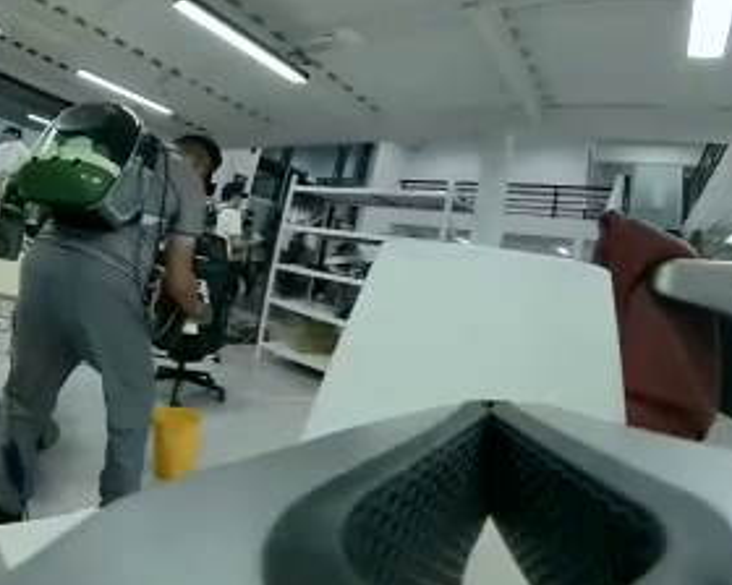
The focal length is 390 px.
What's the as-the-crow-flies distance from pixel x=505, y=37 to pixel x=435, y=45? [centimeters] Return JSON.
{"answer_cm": 68.6}

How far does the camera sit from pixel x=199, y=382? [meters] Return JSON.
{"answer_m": 2.993}

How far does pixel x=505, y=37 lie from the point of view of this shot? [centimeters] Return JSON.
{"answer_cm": 214.8}

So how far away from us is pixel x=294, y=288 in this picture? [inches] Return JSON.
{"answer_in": 206.9}

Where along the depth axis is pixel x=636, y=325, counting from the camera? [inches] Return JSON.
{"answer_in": 8.7}

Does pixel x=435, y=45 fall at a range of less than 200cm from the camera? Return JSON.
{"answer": false}

